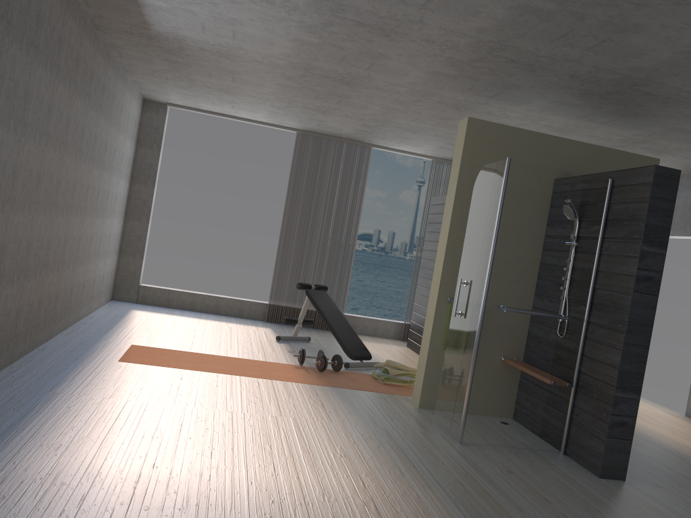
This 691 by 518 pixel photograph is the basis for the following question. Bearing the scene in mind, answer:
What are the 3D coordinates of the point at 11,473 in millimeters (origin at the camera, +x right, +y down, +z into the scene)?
(-1512, 974, 2712)

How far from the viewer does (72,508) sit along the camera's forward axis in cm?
250

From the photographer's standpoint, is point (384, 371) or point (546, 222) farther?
point (384, 371)

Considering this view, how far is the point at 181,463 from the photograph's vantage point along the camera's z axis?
314cm

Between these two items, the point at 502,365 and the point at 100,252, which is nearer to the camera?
the point at 502,365

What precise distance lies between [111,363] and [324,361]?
76.7 inches

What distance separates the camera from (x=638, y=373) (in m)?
4.06

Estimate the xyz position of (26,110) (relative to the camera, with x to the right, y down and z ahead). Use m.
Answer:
(-2.07, -0.96, 3.88)

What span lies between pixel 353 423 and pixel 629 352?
197 centimetres

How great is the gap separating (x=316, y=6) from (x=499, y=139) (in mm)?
2046

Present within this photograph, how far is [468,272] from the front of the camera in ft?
15.1

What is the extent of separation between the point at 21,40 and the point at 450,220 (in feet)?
11.0

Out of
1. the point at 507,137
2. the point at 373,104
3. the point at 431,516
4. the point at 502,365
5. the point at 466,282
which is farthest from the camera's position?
the point at 373,104

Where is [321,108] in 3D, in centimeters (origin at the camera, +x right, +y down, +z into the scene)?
(-27, -172, 682)

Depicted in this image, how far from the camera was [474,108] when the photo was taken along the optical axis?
5746 millimetres

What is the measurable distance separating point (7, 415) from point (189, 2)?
115 inches

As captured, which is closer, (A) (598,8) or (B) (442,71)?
(A) (598,8)

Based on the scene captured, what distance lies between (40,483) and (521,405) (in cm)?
314

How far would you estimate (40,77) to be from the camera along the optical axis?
4.03 meters

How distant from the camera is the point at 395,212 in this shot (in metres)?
38.6

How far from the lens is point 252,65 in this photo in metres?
5.51

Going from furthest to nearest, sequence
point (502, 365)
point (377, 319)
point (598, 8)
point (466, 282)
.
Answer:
point (377, 319) → point (466, 282) → point (502, 365) → point (598, 8)

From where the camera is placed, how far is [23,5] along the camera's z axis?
3.57m
